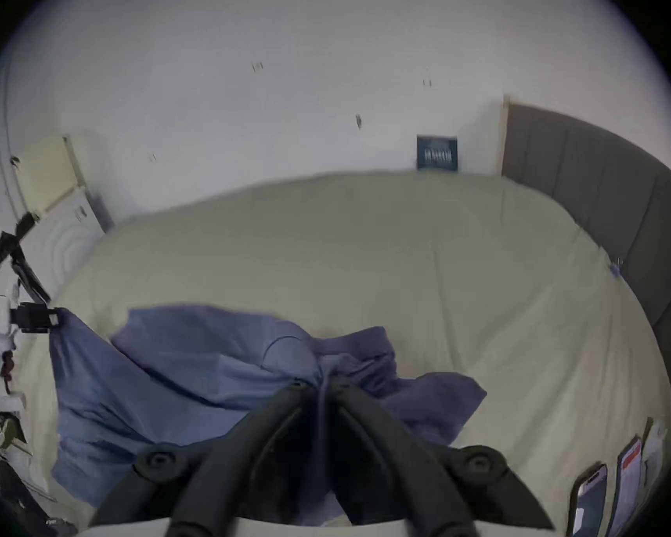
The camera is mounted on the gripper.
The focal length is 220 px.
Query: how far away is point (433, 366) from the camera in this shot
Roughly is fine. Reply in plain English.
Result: From the viewpoint of this photo, point (433, 366) is 207 millimeters away.
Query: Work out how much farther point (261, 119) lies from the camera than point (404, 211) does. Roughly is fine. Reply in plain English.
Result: The extra depth of point (261, 119) over point (404, 211) is 225 millimeters.
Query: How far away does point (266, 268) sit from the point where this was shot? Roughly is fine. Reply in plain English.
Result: From the lens, point (266, 268) is about 367 millimeters away.
